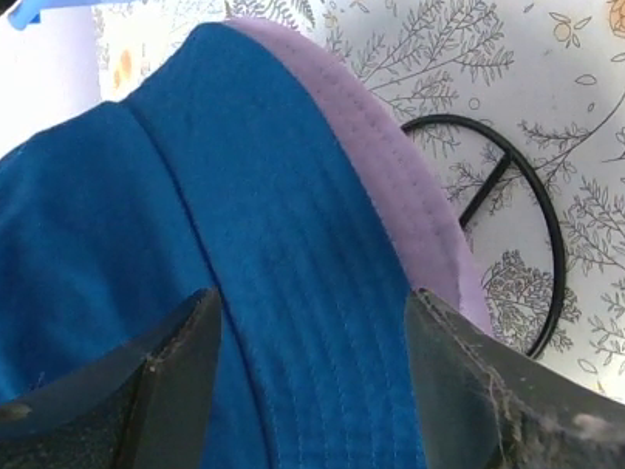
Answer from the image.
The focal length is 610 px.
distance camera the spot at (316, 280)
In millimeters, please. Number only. 172
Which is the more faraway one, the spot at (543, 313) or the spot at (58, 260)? spot at (543, 313)
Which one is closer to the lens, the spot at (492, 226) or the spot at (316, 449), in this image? spot at (316, 449)
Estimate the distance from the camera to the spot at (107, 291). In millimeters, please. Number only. 173
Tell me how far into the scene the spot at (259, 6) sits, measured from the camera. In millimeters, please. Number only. 439
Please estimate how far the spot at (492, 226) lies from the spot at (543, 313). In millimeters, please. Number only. 47
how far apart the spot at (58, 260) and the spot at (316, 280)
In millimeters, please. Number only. 75
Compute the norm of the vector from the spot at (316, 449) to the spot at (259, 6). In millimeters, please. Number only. 349
